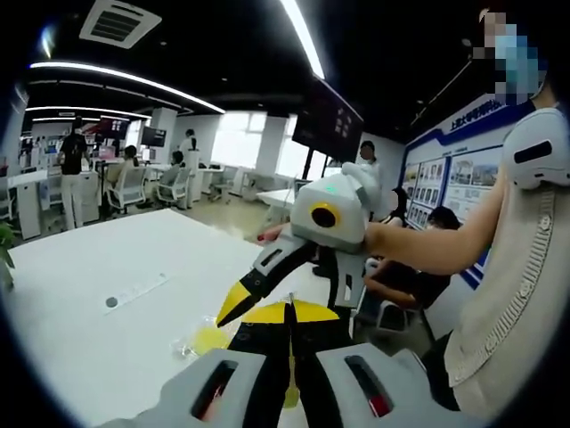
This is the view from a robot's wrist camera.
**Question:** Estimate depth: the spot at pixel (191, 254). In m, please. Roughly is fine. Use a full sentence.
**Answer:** Seen from the camera, the spot at pixel (191, 254) lies at a depth of 0.66m.

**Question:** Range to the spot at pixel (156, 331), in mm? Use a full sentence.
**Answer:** From the viewpoint of this photo, the spot at pixel (156, 331) is 289mm away.

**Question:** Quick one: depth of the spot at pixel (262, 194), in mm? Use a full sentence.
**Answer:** The distance from the camera to the spot at pixel (262, 194) is 2383mm.

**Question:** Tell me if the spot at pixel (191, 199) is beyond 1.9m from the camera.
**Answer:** Yep

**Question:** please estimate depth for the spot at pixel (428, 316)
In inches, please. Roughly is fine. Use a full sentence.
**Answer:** The depth of the spot at pixel (428, 316) is 57in.

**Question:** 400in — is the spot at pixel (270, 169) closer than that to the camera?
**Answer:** Yep

